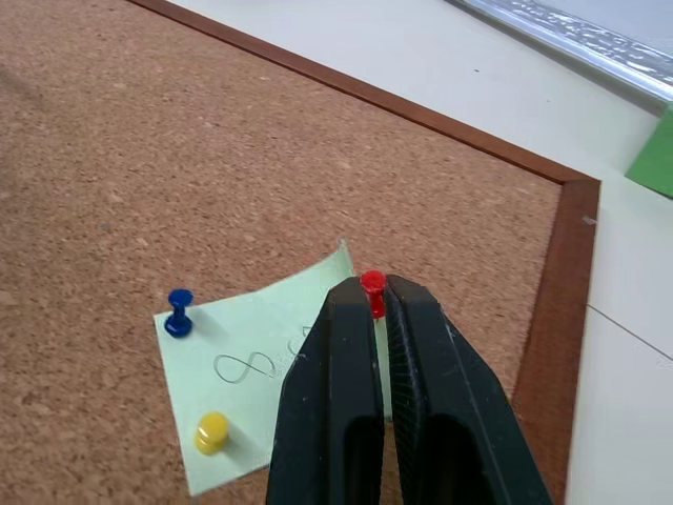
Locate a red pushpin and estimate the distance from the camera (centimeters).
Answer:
[373,282], 10.4 centimeters

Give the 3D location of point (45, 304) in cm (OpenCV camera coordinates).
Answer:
(-8.3, 1.5, 11.8)

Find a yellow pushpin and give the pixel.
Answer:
(212,429)

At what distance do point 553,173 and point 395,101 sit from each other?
0.09m

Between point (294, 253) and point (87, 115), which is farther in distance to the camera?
point (87, 115)

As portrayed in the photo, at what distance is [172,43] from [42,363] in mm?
205

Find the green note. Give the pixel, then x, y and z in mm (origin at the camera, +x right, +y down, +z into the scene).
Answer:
(264, 368), at (-19, 32, 116)

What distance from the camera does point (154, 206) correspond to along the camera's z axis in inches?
5.94

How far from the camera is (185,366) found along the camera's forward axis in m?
0.11

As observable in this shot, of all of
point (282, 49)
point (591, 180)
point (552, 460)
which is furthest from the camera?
point (282, 49)

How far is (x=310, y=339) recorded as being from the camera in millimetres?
76

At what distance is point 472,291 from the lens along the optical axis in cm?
14.9

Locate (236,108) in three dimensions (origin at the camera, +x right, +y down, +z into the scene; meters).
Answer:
(-0.048, -0.072, 0.205)

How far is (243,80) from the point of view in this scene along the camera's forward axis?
0.23 metres

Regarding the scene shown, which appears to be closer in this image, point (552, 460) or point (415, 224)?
point (552, 460)

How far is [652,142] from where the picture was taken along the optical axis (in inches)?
8.94

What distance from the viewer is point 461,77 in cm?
30.5

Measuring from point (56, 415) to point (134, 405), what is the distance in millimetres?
18

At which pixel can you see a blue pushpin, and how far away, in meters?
(180, 311), 0.113 meters

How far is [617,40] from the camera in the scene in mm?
321

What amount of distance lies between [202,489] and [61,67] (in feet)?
0.69
